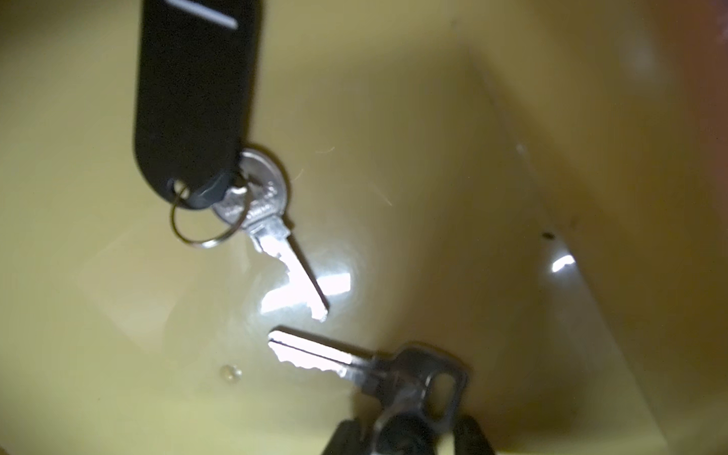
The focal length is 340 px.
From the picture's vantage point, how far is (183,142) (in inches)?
3.05

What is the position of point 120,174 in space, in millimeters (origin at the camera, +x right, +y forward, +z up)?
(-56, 87, 11)

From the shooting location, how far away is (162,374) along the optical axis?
0.347 feet

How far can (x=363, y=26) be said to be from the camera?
0.070 meters

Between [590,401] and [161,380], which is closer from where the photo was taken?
[590,401]

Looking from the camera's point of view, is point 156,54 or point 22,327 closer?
point 156,54

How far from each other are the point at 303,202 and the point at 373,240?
0.060 ft

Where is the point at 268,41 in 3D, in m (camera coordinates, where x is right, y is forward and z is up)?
(-0.019, 0.074, 0.035)

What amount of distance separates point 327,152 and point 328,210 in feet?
0.040

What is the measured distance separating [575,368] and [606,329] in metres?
0.013

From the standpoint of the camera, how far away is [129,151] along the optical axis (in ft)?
0.278

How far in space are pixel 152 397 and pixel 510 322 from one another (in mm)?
108

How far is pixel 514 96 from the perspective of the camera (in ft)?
0.228

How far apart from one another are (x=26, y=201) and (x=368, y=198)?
0.084 metres

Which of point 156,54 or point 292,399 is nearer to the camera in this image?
point 156,54

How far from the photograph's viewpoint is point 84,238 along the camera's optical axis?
0.094 meters

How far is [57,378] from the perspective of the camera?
0.112 metres

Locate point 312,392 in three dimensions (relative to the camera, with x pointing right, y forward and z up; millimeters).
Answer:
(-14, 98, -45)

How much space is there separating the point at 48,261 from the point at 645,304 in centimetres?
15.1

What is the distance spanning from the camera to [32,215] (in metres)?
0.095

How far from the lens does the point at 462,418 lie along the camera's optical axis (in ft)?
0.290
